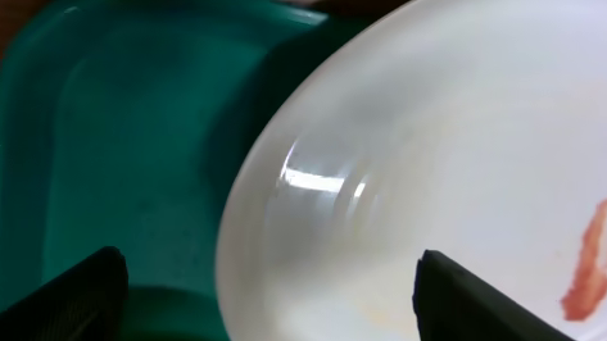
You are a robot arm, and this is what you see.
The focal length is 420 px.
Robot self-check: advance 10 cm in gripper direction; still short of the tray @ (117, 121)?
No
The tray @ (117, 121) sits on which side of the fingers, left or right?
Left
